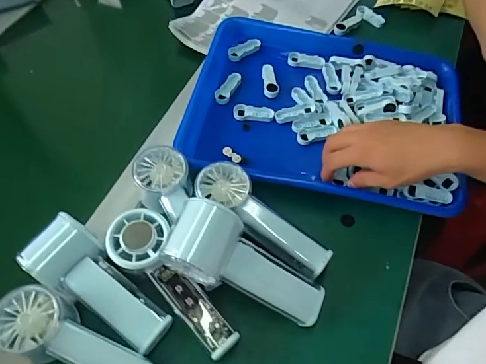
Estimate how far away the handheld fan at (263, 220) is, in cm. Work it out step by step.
Endpoints: (201, 169), (327, 265)
Physical span ≈ 15.9 cm
Span in the image = √((327 - 201)² + (265 - 169)²) = 158 px
Focal length ≈ 390 px
Distance = focal length · physical span / span in the image = 390 · 15.9 / 158 = 39.2 cm
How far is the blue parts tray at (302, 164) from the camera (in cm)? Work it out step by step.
Endpoints: (175, 134), (467, 193)
Physical span ≈ 37.6 cm
Span in the image = √((467 - 175)² + (193 - 134)²) = 298 px
Distance = focal length · physical span / span in the image = 390 · 37.6 / 298 = 49.2 cm
